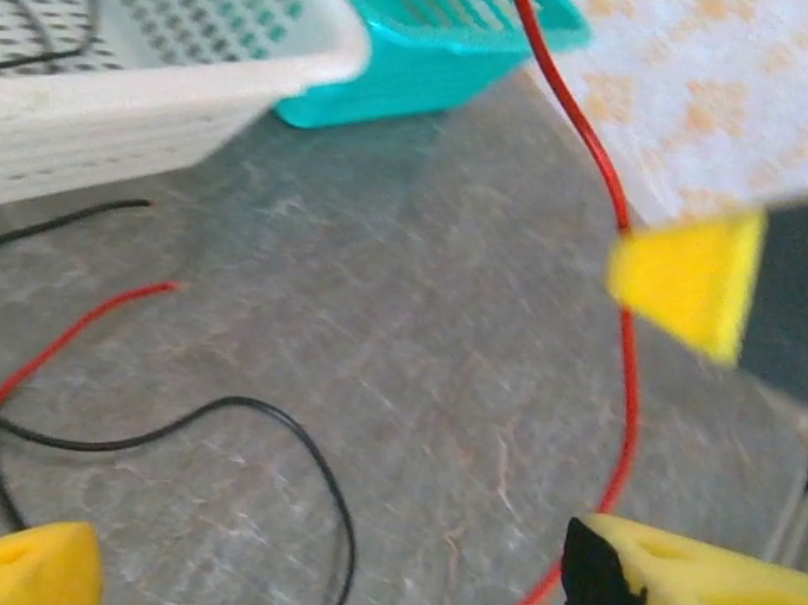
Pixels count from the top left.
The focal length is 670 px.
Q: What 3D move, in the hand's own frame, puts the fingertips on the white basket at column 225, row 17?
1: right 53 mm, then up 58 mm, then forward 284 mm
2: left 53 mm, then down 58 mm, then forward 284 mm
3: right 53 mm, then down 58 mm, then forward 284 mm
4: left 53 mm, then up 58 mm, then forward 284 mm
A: 4
